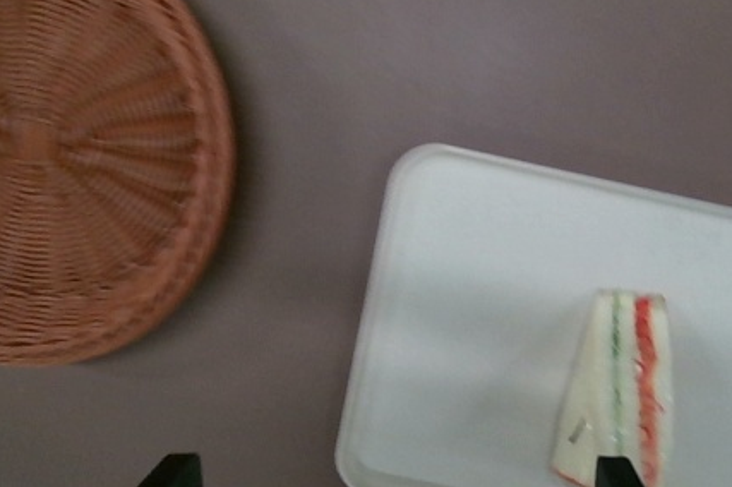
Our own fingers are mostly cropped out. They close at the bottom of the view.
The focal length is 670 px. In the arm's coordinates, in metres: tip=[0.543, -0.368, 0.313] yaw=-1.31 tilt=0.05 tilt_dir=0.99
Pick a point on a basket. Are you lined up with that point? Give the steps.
Basket: at (38, 122)
Going straight down, the gripper lands at: (448, 268)
Offset right in the picture ≈ -0.278 m
Offset up in the picture ≈ 0.106 m
Picture right, in the arm's axes = (cos(yaw), sin(yaw)) = (cos(-1.31), sin(-1.31)) = (0.258, -0.966)
Picture up, in the arm's axes = (-sin(yaw), cos(yaw)) = (0.966, 0.258)
Move = offset right × picture right + offset up × picture up = -0.278 × (0.258, -0.966) + 0.106 × (0.966, 0.258) = (0.031, 0.296) m
Target = tip + move = (0.543, -0.368) + (0.031, 0.296) = (0.574, -0.072) m
Length of the move = √(0.031² + 0.296²) = 0.298 m
Lined up (within 0.02 m)? 0.298 ≥ 0.02, so no
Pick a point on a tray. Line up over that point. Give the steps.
Tray: at (450, 345)
Going straight down, the gripper lands at: (448, 268)
Offset right in the picture ≈ -0.001 m
Offset up in the picture ≈ -0.057 m
Picture right, in the arm's axes = (cos(yaw), sin(yaw)) = (cos(-1.31), sin(-1.31)) = (0.258, -0.966)
Picture up, in the arm's axes = (-sin(yaw), cos(yaw)) = (0.966, 0.258)
Move = offset right × picture right + offset up × picture up = -0.001 × (0.258, -0.966) + (-0.057) × (0.966, 0.258) = (-0.055, -0.014) m
Target = tip + move = (0.543, -0.368) + (-0.055, -0.014) = (0.488, -0.382) m
Length of the move = √((-0.055)² + (-0.014)²) = 0.057 m
Lined up before moving (within 0.02 m)? 0.057 ≥ 0.02, so no
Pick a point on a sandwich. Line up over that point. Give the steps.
Sandwich: at (621, 393)
Going straight down, the gripper lands at: (448, 268)
Offset right in the picture ≈ 0.121 m
Offset up in the picture ≈ -0.089 m
Picture right, in the arm's axes = (cos(yaw), sin(yaw)) = (cos(-1.31), sin(-1.31)) = (0.258, -0.966)
Picture up, in the arm's axes = (-sin(yaw), cos(yaw)) = (0.966, 0.258)
Move = offset right × picture right + offset up × picture up = 0.121 × (0.258, -0.966) + (-0.089) × (0.966, 0.258) = (-0.055, -0.140) m
Target = tip + move = (0.543, -0.368) + (-0.055, -0.140) = (0.488, -0.508) m
Length of the move = √((-0.055)² + (-0.140)²) = 0.150 m
Lined up before moving (within 0.02 m)? 0.150 ≥ 0.02, so no
